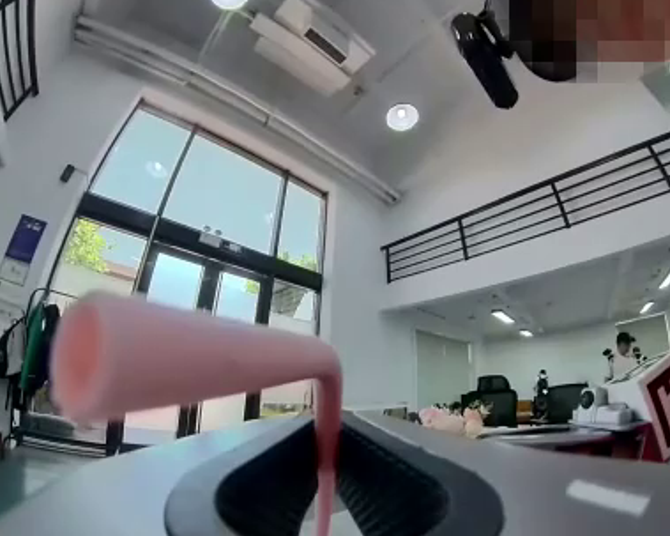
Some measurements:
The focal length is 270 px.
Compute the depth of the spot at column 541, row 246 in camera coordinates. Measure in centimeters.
approximately 307 cm
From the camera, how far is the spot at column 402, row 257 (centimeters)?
approximately 486 cm
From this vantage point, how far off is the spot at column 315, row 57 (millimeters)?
approximately 3190 mm
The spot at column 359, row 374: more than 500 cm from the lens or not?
no
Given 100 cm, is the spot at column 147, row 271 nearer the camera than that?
no
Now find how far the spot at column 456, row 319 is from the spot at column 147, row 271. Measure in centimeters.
approximately 578 cm
